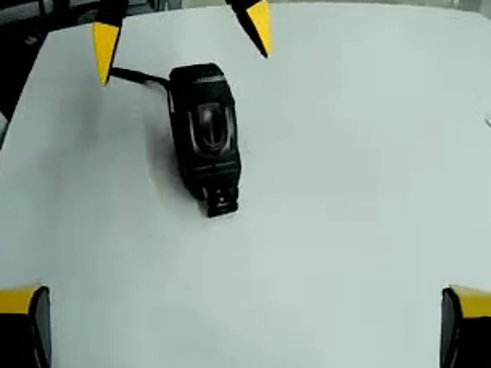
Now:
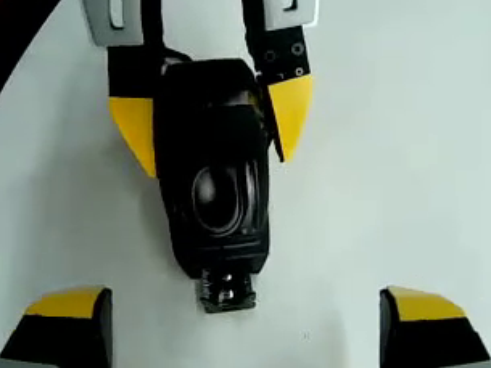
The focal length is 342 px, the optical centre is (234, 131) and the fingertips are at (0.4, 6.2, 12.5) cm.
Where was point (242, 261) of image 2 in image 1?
[226, 175]
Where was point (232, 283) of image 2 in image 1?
[222, 193]
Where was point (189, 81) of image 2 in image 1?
[181, 71]
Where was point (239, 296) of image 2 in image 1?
[228, 202]
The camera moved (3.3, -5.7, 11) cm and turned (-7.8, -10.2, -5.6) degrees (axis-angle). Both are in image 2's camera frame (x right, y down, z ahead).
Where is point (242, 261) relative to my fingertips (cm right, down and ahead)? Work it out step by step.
Match in image 1: (226, 175)
Lens distortion: small
With the camera's turn undone = (226, 175) rotated by (7.8, 10.2, 5.6) degrees = (285, 130)
Disparity in y = 130 - 261 = -131 px
Pixels from centre = 130 - 131 = -1 px
Depth = (focal length * move down - pixels from centre * move ahead) / disparity = (342 * (-5.7) - (-1) * 11) / (-131) = (-1949.4 - (-11)) / (-131) = -1938.4 / (-131) = 14.8 cm
Right of the camera ≈ 0.3 cm
Down from the camera ≈ 5.9 cm
Offset = (right, down, depth) - fingertips = (0.3, 5.9, 14.8) - (0.4, 6.2, 12.5) = (-0.1, -0.3, 2.3) cm
Between the fingers? no
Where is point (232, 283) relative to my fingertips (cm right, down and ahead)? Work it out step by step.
Match in image 1: (222, 193)
Lens distortion: too large to triangulate
Estimated depth ≈ 14.5 cm
Right of the camera ≈ -0.1 cm
Down from the camera ≈ 6.9 cm
Offset = (right, down, depth) - fingertips = (-0.1, 6.9, 14.5) - (0.4, 6.2, 12.5) = (-0.5, 0.7, 2.0) cm
Between the fingers? no
